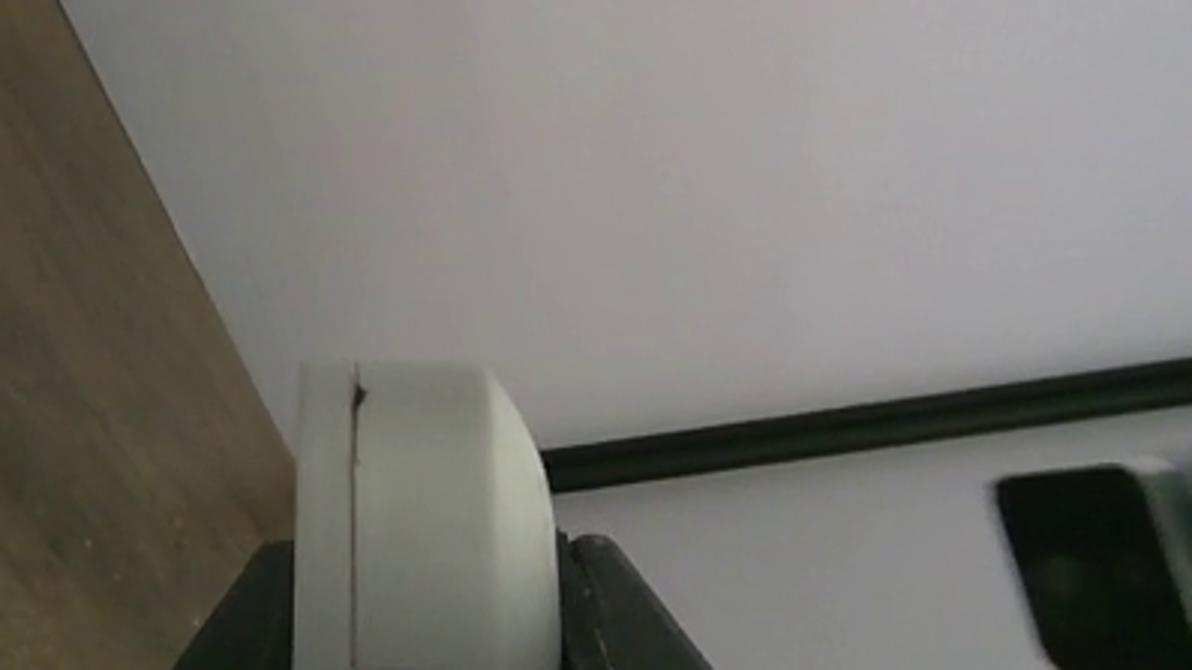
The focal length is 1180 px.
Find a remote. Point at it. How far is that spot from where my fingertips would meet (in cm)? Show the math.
Where the fingertips would meet: pixel (433, 607), depth ≈ 9.5 cm
Remote: pixel (424, 590), depth ≈ 8.0 cm
Forward = object depth − fingertip depth = 8.0 − 9.5 = -1.5 cm
Right of the fingertips ≈ -0.1 cm
Down from the fingertips ≈ -0.7 cm
Distance = √(forward² + right² + down²) = √((-1.5)² + (-0.1)² + (-0.7)²) = 1.7 cm
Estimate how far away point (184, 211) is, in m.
0.76
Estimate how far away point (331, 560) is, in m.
0.08
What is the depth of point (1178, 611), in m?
0.22
